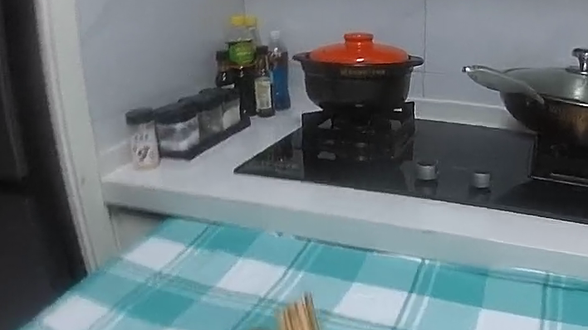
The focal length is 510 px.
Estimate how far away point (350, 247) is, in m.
0.74
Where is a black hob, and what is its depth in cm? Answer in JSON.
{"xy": [527, 174], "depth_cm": 83.3}
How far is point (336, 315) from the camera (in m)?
0.61
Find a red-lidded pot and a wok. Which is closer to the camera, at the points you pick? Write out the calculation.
Red-lidded pot: at (356, 73), depth ≈ 86.1 cm
Wok: at (578, 107), depth ≈ 68.2 cm
Comparison: 68.2 < 86.1
Closer to the camera: wok
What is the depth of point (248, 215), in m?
0.79
